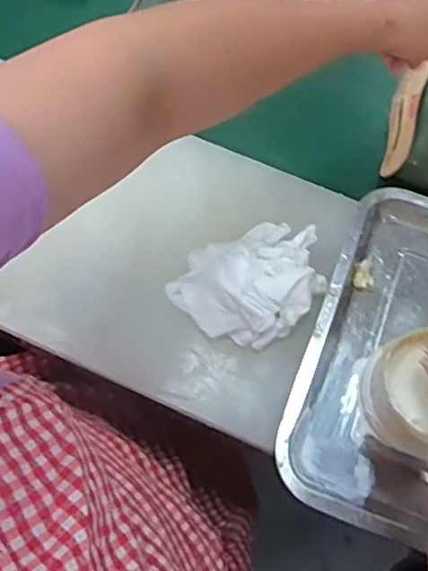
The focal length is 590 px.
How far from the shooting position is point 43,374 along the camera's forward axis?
0.619 meters

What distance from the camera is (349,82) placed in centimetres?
68.4

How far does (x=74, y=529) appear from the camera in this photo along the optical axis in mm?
316

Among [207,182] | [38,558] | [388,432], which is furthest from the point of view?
[207,182]

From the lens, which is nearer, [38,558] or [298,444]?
[38,558]

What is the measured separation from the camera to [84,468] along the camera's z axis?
35.1 cm

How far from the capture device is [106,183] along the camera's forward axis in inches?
13.95

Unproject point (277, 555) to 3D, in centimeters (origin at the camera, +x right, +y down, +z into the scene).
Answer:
(12.0, 47.2, 111.0)

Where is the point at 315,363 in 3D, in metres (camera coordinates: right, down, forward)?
(0.087, 0.063, 0.500)

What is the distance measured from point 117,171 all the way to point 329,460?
0.289 metres

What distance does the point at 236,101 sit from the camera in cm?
38.5

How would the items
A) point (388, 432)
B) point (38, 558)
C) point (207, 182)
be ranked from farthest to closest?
point (207, 182) > point (388, 432) > point (38, 558)

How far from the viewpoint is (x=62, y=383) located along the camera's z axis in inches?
24.00

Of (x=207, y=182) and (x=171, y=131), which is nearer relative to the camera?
(x=171, y=131)

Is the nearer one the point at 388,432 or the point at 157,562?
the point at 157,562

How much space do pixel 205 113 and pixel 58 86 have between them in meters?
0.107

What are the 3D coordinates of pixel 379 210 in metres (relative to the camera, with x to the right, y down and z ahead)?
(0.163, -0.074, 0.558)

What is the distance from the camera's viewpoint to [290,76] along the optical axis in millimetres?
406

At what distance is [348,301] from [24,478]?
31.0cm

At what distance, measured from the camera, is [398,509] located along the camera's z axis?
0.469 metres

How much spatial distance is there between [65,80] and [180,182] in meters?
0.282

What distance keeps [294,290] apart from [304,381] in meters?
0.075

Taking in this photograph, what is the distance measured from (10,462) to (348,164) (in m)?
0.486
